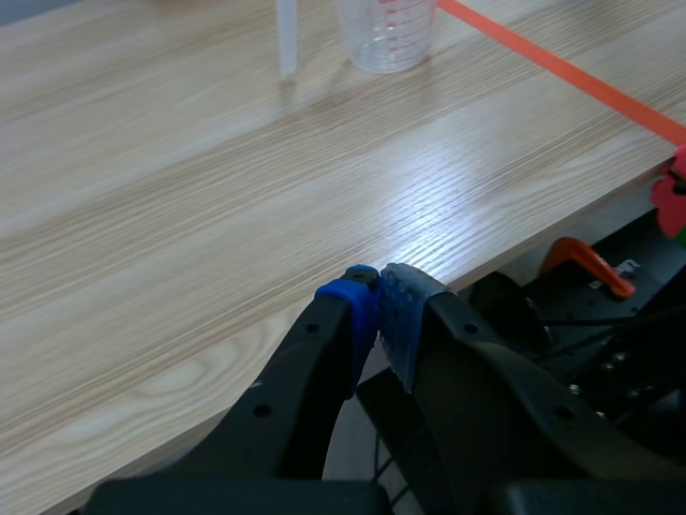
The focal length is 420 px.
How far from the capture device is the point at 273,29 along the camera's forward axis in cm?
43.4

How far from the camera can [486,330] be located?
0.087 metres

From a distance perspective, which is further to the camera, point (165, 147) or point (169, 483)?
point (165, 147)

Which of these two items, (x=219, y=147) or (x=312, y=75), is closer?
(x=219, y=147)

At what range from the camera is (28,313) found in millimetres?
263

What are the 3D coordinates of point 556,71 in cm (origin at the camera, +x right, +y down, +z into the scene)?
(17.1, -15.8, 33.9)

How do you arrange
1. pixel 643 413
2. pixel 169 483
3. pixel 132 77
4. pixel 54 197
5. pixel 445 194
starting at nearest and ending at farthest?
pixel 169 483 → pixel 445 194 → pixel 54 197 → pixel 643 413 → pixel 132 77

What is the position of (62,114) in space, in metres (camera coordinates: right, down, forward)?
(-0.265, -0.142, 0.390)

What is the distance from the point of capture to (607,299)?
456 mm

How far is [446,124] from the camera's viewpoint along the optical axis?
0.318 meters

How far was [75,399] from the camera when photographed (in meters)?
0.227

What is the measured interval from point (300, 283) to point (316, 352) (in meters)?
0.173

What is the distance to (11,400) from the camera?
0.230m

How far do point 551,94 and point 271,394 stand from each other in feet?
1.124

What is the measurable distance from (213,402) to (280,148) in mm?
194

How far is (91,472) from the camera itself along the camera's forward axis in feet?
0.670

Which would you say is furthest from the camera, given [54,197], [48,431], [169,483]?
[54,197]

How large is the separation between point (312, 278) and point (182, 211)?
0.377ft

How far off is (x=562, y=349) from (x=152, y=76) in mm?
495

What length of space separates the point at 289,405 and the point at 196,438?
0.178 m

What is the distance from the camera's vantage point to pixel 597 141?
290mm

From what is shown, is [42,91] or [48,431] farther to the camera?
[42,91]

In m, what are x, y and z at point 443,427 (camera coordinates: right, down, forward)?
(0.021, 0.035, 0.092)
